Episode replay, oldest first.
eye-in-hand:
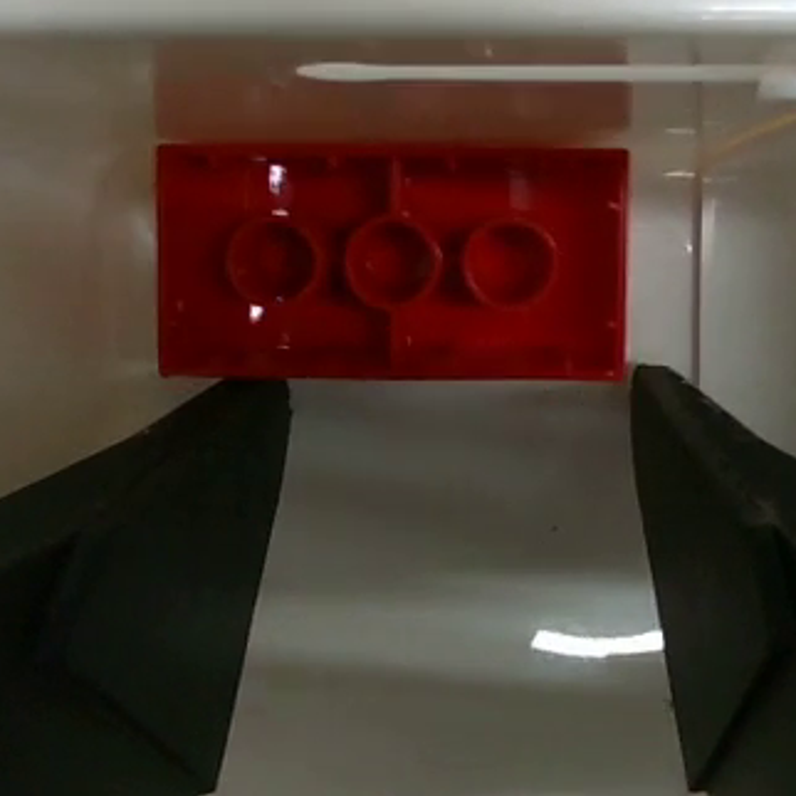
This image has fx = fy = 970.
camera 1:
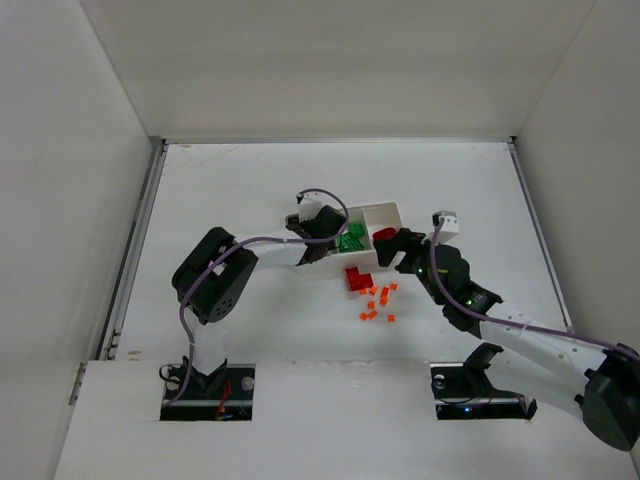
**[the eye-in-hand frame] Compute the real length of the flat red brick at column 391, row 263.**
5.7 centimeters

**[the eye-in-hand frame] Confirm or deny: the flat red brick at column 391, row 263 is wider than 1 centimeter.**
yes

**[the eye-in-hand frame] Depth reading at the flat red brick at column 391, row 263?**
11.9 centimeters

